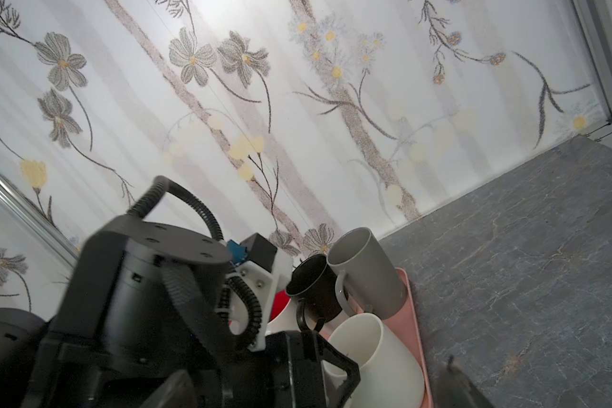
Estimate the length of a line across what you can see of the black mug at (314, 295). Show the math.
Actual size ≈ 10.3 cm
Edge pixels: (302, 262), (325, 322)
Size in pixels = sqrt((325 - 302)^2 + (322 - 262)^2) = 64 px
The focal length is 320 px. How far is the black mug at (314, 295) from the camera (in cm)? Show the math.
Depth = focal length * actual size / size in pixels = 320 * 10.3 / 64 = 51.5 cm
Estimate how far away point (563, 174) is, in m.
0.498
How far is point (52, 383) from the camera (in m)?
0.152
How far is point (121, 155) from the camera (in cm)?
75.9
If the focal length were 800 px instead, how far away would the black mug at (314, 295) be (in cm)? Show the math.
Depth = focal length * actual size / size in pixels = 800 * 10.3 / 64 = 128.8 cm
